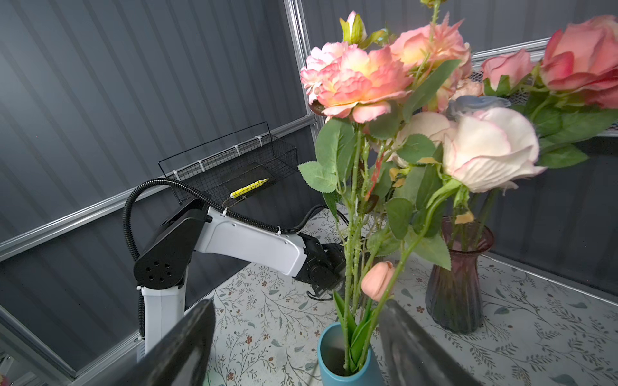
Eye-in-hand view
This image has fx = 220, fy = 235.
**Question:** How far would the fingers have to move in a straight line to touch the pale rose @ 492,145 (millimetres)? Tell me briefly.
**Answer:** Distance from the fingertips to the pale rose @ 492,145: 173 mm.

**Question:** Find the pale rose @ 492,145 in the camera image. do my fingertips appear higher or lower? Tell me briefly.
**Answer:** The fingertips are lower in the camera image.

